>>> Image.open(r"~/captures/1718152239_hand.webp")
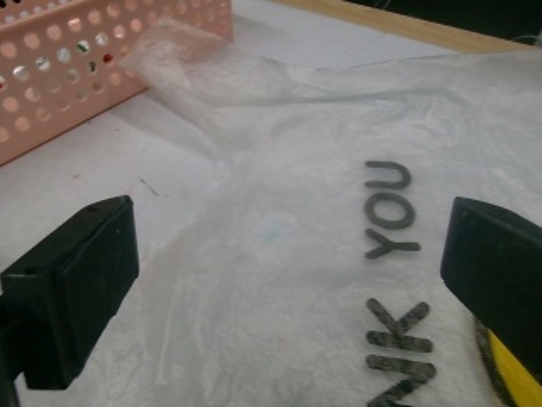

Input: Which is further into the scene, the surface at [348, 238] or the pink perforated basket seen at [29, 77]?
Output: The pink perforated basket seen at [29, 77].
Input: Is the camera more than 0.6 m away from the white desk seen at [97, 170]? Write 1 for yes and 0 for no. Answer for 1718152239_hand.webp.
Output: 0
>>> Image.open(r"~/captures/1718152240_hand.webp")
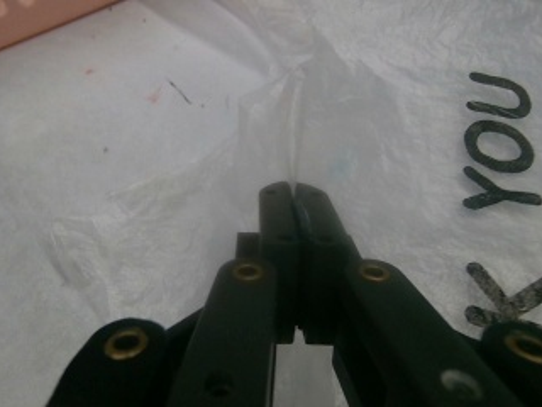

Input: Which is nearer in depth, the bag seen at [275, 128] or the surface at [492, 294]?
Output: The surface at [492, 294].
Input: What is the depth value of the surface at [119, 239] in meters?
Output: 0.131 m.
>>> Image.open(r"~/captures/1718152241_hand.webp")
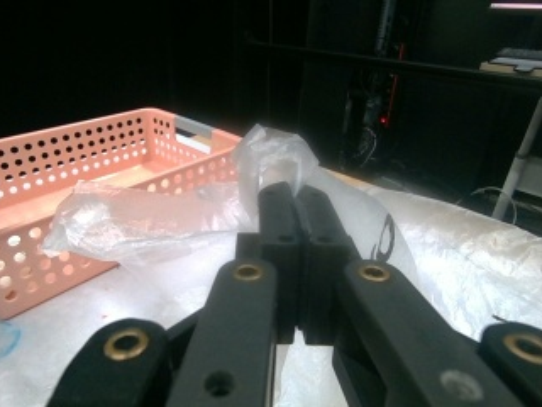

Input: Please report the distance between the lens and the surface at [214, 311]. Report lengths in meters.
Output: 0.061 m.
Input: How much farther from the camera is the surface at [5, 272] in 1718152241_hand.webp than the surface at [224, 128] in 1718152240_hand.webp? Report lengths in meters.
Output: 0.110 m.
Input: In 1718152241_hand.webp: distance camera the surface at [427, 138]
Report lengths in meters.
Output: 1.850 m.
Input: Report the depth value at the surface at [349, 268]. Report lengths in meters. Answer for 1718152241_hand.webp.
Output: 0.075 m.
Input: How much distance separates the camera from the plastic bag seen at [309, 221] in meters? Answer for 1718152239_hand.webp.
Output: 0.204 m.
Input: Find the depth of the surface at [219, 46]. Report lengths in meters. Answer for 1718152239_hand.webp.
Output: 0.318 m.
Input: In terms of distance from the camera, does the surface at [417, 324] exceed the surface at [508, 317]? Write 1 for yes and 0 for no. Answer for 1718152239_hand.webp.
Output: 1
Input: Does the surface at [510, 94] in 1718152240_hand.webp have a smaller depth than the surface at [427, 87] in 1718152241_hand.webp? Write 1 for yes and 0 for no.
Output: 1
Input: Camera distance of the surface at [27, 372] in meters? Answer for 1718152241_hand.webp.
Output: 0.249 m.
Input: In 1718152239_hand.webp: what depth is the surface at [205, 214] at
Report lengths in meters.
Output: 0.211 m.
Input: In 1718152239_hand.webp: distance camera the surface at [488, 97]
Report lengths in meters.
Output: 0.260 m.
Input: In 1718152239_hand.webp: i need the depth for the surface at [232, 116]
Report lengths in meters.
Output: 0.272 m.
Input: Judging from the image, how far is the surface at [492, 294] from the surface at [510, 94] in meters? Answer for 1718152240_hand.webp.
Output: 0.102 m.
